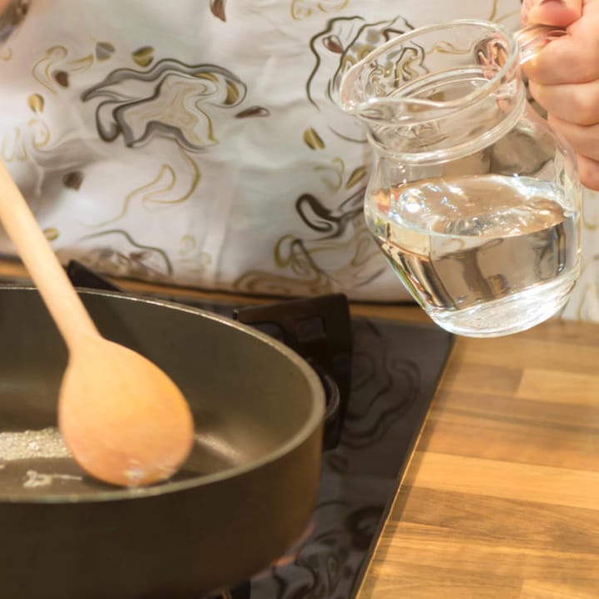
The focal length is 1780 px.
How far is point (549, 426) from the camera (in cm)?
95.2
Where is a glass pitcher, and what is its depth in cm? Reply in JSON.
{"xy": [468, 176], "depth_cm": 87.5}
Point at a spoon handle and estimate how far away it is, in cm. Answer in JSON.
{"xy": [24, 232], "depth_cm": 82.7}
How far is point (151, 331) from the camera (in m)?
0.848
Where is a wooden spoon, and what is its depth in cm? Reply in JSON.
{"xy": [97, 370], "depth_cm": 77.1}
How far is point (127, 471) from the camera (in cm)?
75.9
